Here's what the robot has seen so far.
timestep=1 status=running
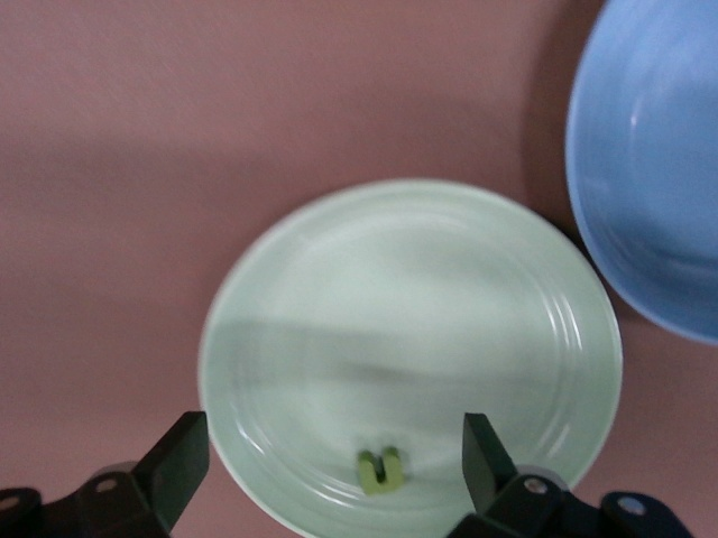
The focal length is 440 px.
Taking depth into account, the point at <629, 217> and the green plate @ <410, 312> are 11.1 centimetres apart.
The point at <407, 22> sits 18.6 centimetres from the camera.
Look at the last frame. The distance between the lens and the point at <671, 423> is 23.8 centimetres.
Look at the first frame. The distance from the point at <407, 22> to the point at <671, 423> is 24.9 centimetres.
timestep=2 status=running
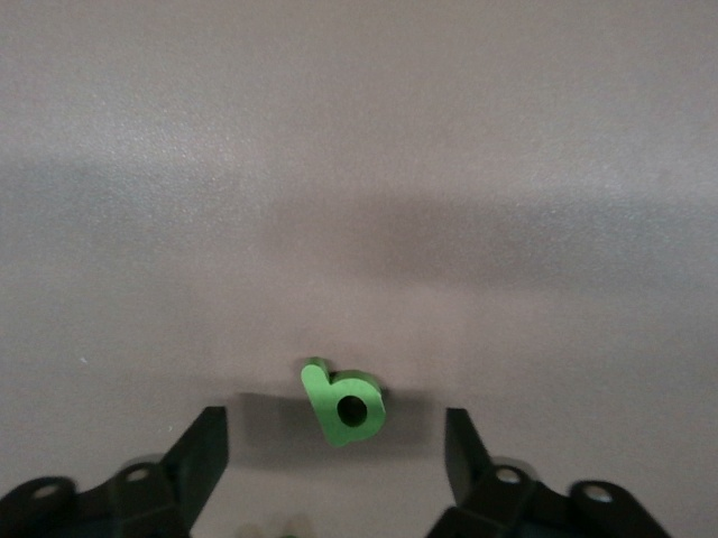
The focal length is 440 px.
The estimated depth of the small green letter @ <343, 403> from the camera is 16.0 centimetres.
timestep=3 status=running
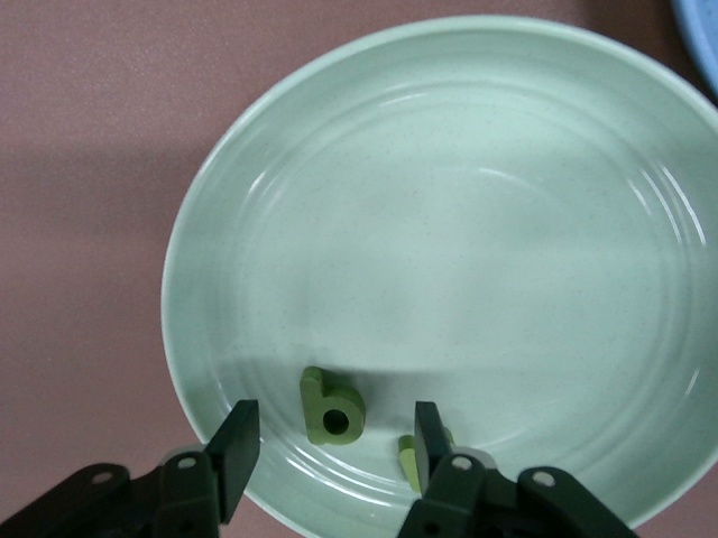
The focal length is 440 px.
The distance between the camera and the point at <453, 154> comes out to 14.4 centimetres.
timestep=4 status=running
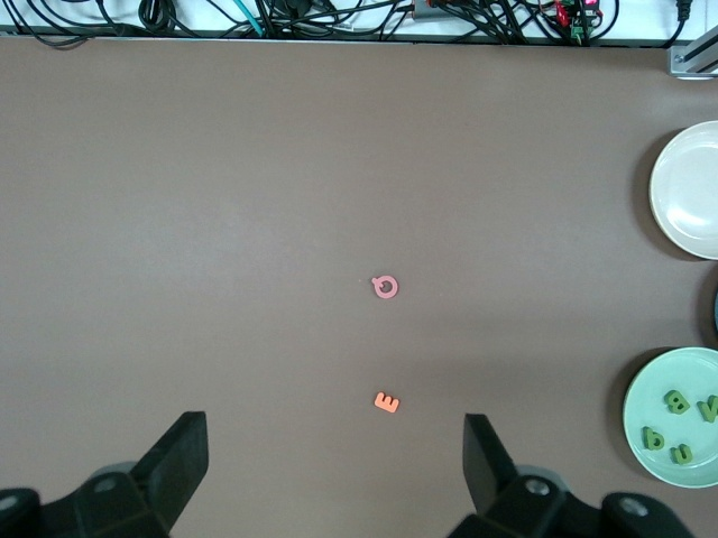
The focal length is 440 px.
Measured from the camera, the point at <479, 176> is 63.7 centimetres away.
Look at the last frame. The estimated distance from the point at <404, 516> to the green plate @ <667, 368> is 44.3 centimetres.
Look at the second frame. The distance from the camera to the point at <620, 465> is 16.4 centimetres.
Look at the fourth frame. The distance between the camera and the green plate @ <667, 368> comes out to 63.1 centimetres.
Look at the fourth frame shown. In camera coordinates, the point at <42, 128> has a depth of 63.0 centimetres.
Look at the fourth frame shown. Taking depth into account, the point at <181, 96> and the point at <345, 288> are 37.1 centimetres apart.
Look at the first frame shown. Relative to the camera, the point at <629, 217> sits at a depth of 20.1 centimetres.
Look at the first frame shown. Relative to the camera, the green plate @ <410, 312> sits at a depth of 21.7 centimetres.
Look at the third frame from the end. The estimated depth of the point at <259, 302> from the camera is 15.5 centimetres.
